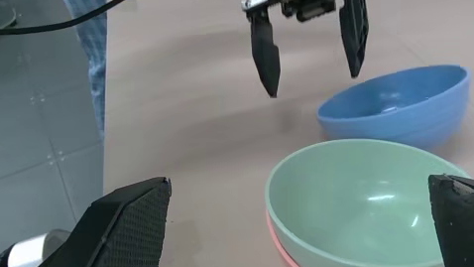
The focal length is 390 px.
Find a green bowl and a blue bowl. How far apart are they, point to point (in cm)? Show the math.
Green bowl: pixel (347, 202), depth ≈ 30.0 cm
Blue bowl: pixel (414, 106), depth ≈ 30.3 cm
Offset across the image ≈ 9.1 cm
Depth offset = 30.3 - 30.0 = 0.3 cm
Distance = √(offset across the image² + depth offset²) = √(9.1² + 0.3²) = 9.1 cm
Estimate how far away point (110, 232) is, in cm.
6.8
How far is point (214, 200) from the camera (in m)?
0.338
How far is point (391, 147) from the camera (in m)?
0.287
